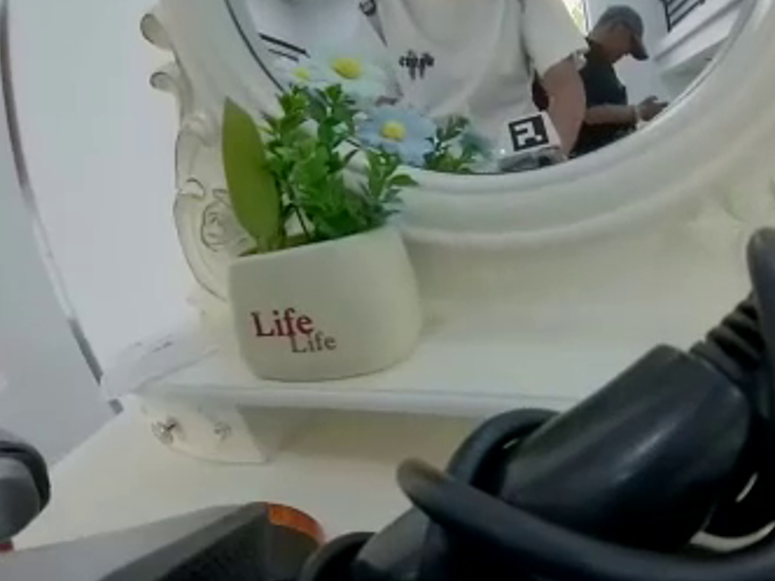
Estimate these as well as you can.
1. Guess how far the small white plant pot is from the lens. A rough figure will do. Spell it out.
Eighteen centimetres.
2. What is the length of the small white plant pot at its widest or tallest, whichever is longer? A rough figure will do. Spell it out.
Eleven centimetres.
3. Tell me if the small white plant pot would slide into a 4.4 centimetres opening without touching the sides. Return a boolean.
False
